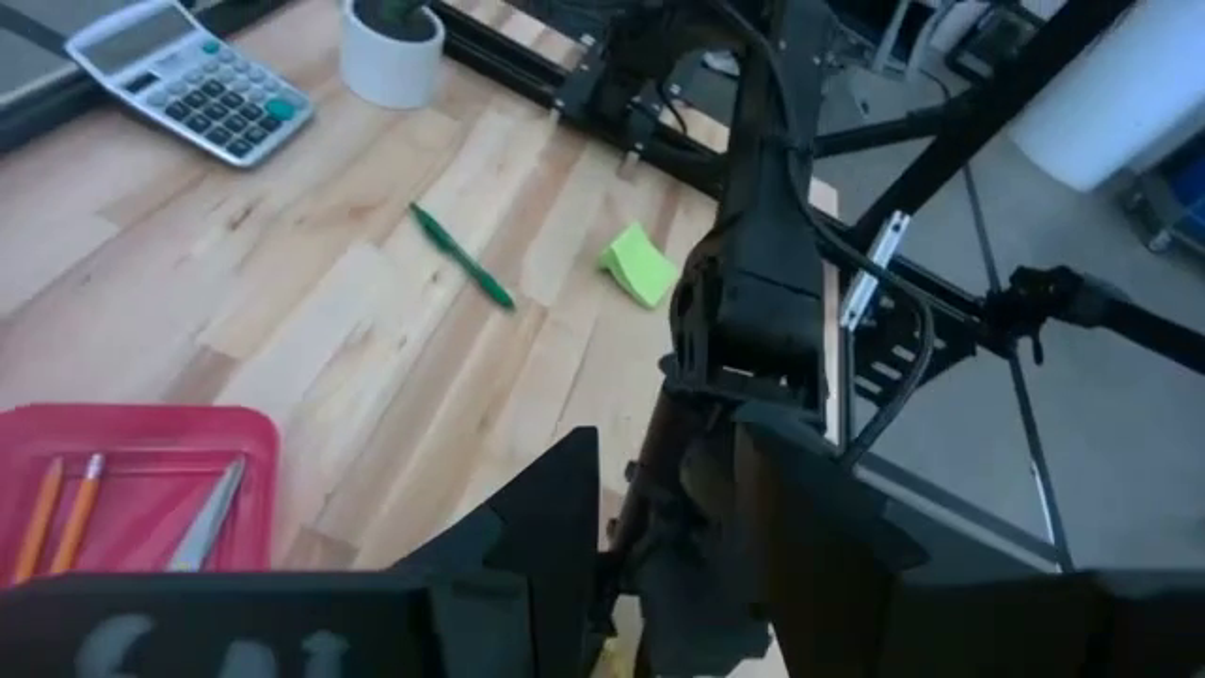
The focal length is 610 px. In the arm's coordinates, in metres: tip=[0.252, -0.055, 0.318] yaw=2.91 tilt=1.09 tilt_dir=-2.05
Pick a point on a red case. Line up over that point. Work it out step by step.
Red case: pixel (170, 445)
Where the gripper would land: below the picture
Offset right in the picture ≈ -0.158 m
Offset up in the picture ≈ 0.132 m
Picture right, in the arm's axes = (cos(yaw), sin(yaw)) = (cos(2.91), sin(2.91)) = (-0.973, 0.230)
Picture up, in the arm's axes = (-sin(yaw), cos(yaw)) = (-0.230, -0.973)
Move = offset right * picture right + offset up * picture up = -0.158 * (-0.973, 0.230) + 0.132 * (-0.230, -0.973) = (0.123, -0.165) m
New position = tip + move = (0.252, -0.055) + (0.123, -0.165) = (0.375, -0.220) m
Distance to move = sqrt(0.123^2 + (-0.165)^2) = 0.206 m
Lined up already (within 0.02 m)? 0.206 >= 0.02, so no
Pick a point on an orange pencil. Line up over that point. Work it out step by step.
Orange pencil: pixel (51, 481)
Where the gripper would land: below the picture
Offset right in the picture ≈ -0.204 m
Offset up in the picture ≈ 0.101 m
Picture right, in the arm's axes = (cos(yaw), sin(yaw)) = (cos(2.91), sin(2.91)) = (-0.973, 0.230)
Picture up, in the arm's axes = (-sin(yaw), cos(yaw)) = (-0.230, -0.973)
Move = offset right * picture right + offset up * picture up = -0.204 * (-0.973, 0.230) + 0.101 * (-0.230, -0.973) = (0.175, -0.145) m
New position = tip + move = (0.252, -0.055) + (0.175, -0.145) = (0.427, -0.200) m
Distance to move = sqrt(0.175^2 + (-0.145)^2) = 0.227 m
Lined up already (within 0.02 m)? 0.227 >= 0.02, so no
